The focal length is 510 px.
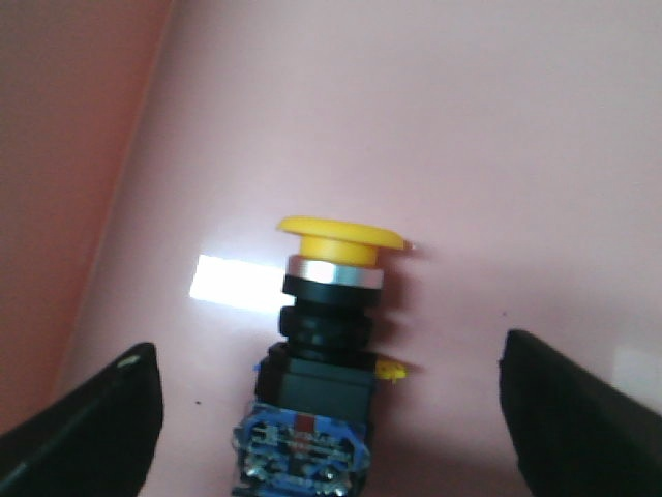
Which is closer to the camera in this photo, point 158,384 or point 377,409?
point 158,384

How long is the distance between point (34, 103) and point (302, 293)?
0.09 metres

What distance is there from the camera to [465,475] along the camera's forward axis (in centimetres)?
16.0

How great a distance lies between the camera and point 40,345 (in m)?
0.16

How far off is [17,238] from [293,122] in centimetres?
9.4

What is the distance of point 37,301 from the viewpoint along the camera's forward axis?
0.515 feet

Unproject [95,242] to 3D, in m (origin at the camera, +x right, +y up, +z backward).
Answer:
(-0.081, -0.002, -0.178)

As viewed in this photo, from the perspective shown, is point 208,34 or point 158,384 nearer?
point 158,384

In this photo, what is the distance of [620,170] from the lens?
0.561 feet

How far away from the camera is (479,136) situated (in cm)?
17.7

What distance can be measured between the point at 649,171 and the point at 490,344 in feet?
0.26

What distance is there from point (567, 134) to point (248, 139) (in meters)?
0.11

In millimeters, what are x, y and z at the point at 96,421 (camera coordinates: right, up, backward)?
(-39, -31, -86)

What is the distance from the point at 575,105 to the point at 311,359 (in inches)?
4.92

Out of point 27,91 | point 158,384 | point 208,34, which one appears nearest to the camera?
point 158,384

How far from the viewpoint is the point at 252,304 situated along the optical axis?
0.568ft

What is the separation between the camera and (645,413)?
0.08m

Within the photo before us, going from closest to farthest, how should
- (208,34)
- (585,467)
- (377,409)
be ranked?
1. (585,467)
2. (377,409)
3. (208,34)

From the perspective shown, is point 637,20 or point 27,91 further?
point 637,20

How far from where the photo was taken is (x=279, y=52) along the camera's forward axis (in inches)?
7.38

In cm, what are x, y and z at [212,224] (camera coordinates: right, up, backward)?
(-4.0, 0.4, -17.8)

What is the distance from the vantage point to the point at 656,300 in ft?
0.54

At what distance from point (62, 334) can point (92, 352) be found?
0.01 metres
